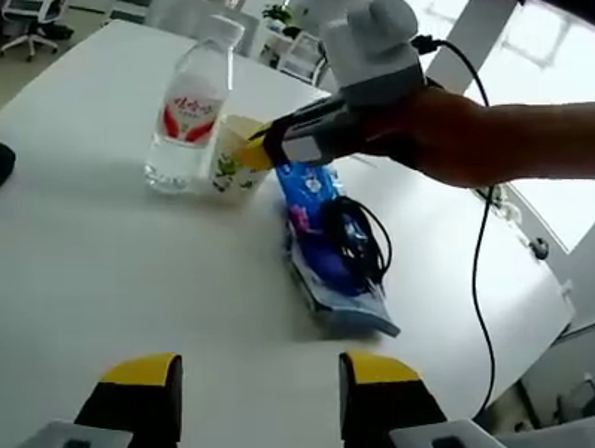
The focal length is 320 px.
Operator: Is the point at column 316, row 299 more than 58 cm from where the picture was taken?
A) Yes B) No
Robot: B)
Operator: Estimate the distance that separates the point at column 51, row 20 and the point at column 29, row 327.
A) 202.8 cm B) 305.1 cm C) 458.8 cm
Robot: B)
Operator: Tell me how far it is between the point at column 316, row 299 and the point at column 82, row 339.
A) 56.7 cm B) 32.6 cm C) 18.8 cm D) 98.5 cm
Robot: C)
